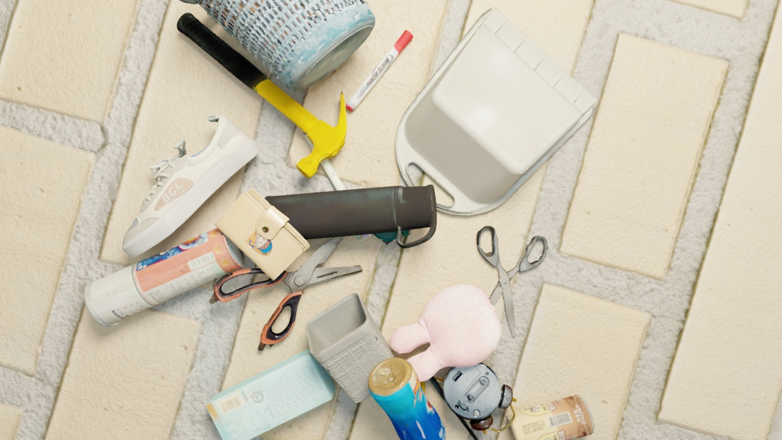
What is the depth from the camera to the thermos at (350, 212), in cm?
78.6
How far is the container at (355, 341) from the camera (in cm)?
79.4
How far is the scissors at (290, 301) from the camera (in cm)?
82.2
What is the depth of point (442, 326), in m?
0.78
